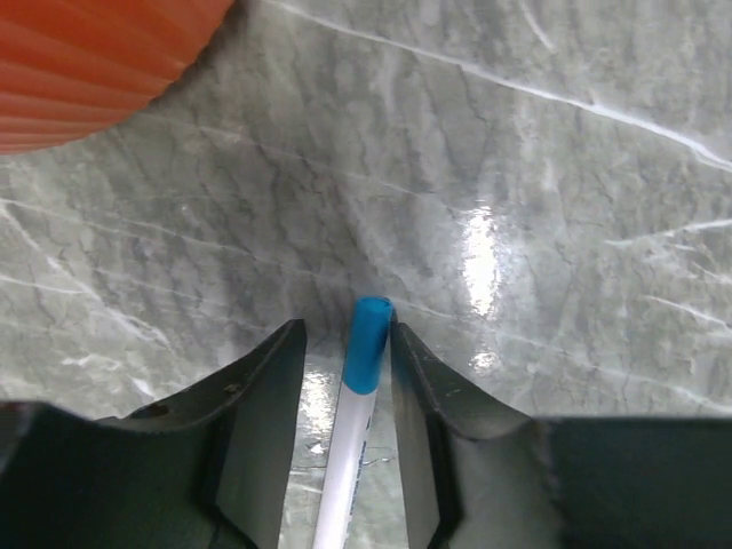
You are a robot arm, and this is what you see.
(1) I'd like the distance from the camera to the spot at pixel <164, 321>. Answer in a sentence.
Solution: Its depth is about 15.0 cm.
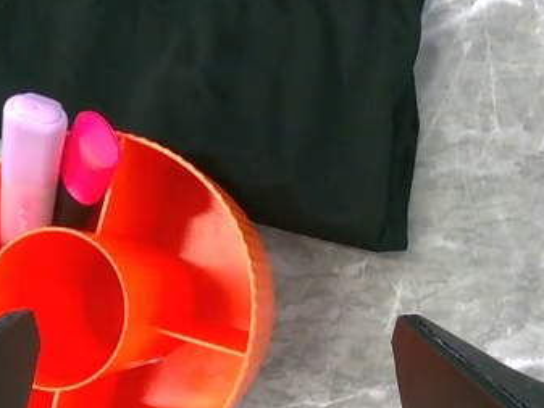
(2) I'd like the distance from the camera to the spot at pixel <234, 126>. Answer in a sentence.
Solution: Its depth is about 32.5 cm.
